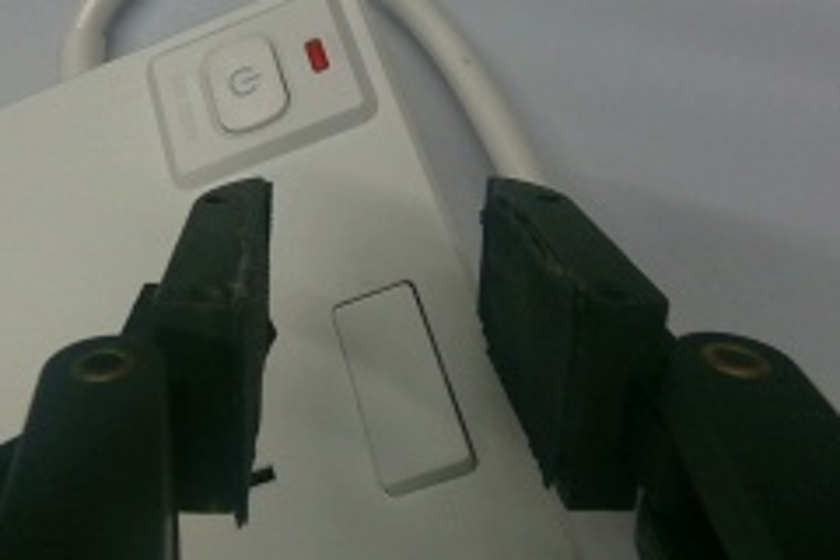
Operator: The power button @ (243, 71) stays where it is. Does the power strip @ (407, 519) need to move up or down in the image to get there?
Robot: up
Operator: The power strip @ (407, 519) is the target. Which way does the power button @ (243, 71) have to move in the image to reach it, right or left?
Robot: right
